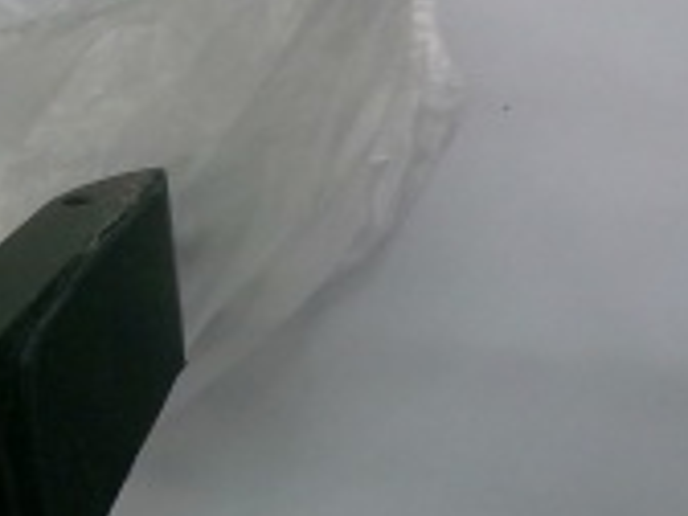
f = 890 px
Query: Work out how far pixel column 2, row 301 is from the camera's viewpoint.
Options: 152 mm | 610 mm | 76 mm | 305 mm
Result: 76 mm
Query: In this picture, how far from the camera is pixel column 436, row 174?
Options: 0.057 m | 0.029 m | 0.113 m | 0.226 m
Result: 0.226 m
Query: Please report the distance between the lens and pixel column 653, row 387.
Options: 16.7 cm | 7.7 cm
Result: 16.7 cm
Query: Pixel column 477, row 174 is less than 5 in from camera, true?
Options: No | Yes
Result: No
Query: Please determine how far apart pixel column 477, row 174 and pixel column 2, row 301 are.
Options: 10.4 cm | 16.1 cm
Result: 16.1 cm
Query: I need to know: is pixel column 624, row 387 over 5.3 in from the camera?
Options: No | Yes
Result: Yes
